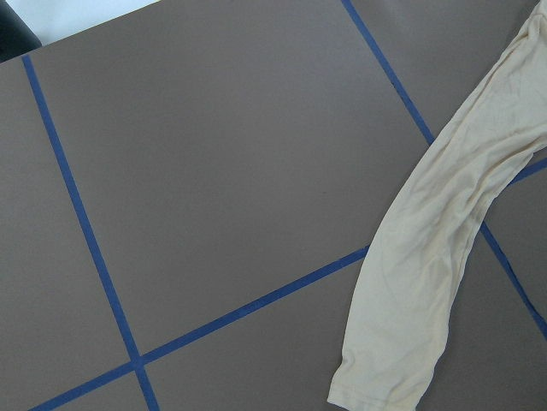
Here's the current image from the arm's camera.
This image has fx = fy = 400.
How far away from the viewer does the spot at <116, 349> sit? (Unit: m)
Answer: The camera is 0.409 m from the spot at <116, 349>.
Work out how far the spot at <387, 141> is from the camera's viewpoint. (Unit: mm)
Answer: About 468 mm.
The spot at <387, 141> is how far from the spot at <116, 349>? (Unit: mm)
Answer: Roughly 375 mm in a straight line.
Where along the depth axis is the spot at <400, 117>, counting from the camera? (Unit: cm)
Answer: Roughly 47.5 cm from the viewpoint.
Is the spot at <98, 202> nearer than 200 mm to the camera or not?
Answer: No.
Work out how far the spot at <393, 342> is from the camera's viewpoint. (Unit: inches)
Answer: 16.1 in.
